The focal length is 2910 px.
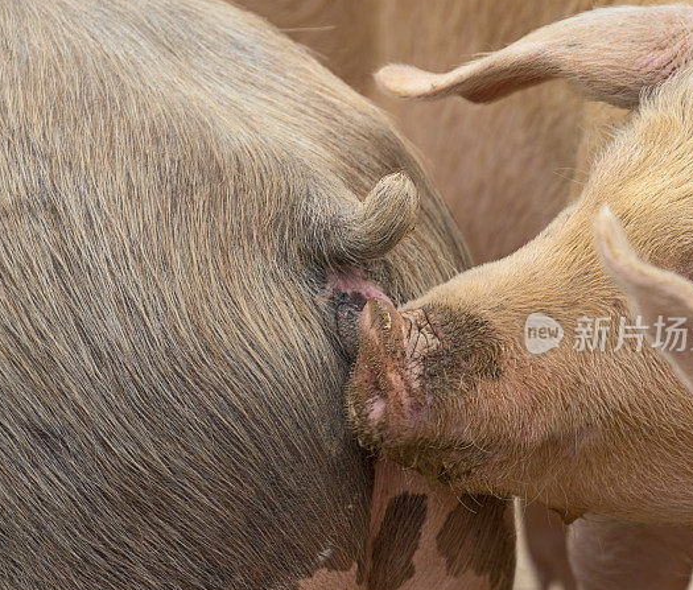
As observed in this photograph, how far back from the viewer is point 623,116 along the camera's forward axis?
202 inches

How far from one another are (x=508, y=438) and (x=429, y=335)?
212 millimetres

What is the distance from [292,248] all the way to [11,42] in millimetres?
551

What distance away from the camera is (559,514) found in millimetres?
4789

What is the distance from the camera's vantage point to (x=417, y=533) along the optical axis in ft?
14.2

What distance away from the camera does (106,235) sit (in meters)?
3.99

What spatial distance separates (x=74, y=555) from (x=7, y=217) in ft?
1.57

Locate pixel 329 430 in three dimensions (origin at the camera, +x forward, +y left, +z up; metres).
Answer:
(4.04, 0.02, -0.19)

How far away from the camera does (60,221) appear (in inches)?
157

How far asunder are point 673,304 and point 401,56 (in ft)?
13.6

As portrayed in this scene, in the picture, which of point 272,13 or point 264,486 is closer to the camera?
point 264,486

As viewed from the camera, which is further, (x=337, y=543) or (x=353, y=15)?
(x=353, y=15)

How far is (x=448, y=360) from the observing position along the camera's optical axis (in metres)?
4.14

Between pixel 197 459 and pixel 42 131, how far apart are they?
0.53 m

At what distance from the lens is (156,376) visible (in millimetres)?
3924

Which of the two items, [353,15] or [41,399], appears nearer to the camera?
[41,399]

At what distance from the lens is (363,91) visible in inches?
304

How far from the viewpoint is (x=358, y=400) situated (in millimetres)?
3998

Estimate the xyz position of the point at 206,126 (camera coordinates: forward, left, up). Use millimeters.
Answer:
(4196, 202, 244)

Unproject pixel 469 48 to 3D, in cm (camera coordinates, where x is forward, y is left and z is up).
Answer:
(699, -29, 59)

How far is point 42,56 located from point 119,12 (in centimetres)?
31
